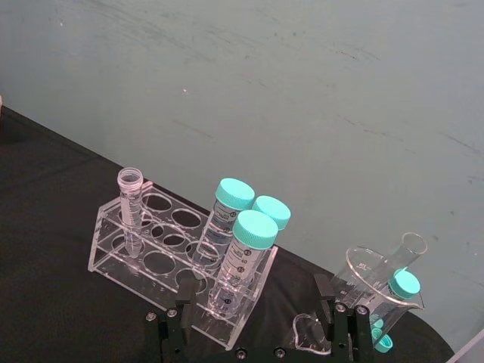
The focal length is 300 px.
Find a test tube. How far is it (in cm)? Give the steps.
Location: (130, 177)
Edge pixels: (121, 212), (141, 212)
Apparent size = 141 - 121 = 20 px
Actual size ~ 1.6 cm
Depth = focal length * actual size / apparent size = 300 * 1.6 / 20 = 24.0 cm
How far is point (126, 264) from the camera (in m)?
0.281
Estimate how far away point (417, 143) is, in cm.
64.8
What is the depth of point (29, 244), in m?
0.286
